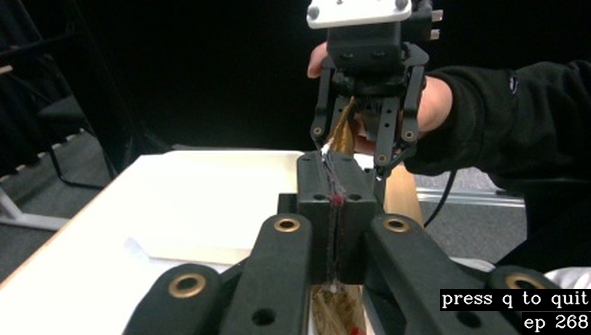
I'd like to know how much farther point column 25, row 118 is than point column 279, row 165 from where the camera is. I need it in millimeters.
1633 millimetres

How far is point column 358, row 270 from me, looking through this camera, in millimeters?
84 millimetres

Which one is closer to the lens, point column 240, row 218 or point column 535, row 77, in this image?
Point column 535, row 77

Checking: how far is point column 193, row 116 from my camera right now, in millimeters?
1286 millimetres

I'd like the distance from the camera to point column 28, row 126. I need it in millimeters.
2100 millimetres

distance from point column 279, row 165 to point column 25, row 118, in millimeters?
2488 millimetres

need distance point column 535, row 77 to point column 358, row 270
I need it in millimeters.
350 millimetres

